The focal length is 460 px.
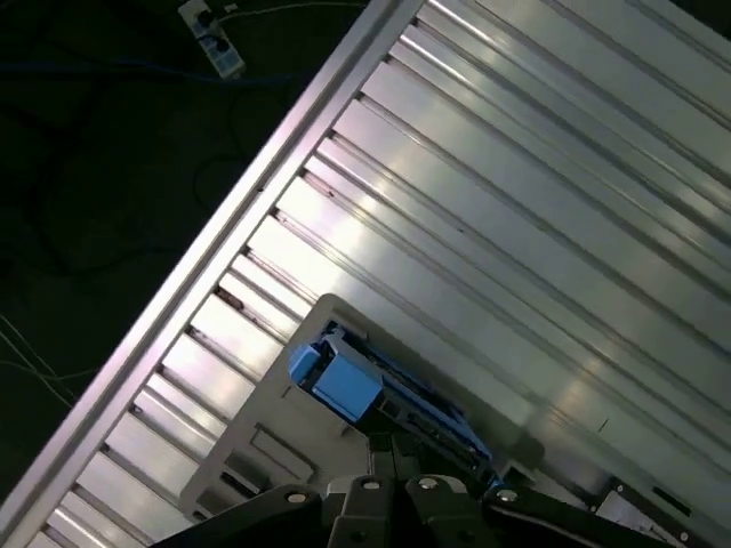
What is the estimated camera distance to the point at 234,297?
0.377 metres

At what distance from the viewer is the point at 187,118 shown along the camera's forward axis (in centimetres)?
122.1

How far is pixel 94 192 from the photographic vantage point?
1.218 m

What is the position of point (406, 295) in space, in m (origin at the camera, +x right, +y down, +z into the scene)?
(0.035, 0.013, 0.371)

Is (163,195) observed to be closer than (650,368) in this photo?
No

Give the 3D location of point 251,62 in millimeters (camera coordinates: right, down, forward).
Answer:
(-301, -590, 1225)

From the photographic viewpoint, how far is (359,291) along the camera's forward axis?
0.372m

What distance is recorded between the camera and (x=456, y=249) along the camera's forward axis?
0.374 metres

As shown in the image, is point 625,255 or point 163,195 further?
point 163,195

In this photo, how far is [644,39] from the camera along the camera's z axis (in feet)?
1.232

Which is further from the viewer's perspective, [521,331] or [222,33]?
[222,33]

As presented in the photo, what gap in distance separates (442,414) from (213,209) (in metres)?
1.091

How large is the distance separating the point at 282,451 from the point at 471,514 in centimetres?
28.0

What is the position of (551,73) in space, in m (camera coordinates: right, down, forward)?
(0.158, -0.173, 0.377)

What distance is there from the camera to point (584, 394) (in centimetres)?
36.6

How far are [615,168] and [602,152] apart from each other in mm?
17

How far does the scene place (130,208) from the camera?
1.218 meters

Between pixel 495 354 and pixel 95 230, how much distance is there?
120.5 cm

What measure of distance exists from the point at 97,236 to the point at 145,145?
28.0cm

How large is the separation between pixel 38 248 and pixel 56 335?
0.241 meters

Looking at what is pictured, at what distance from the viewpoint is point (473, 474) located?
0.691ft
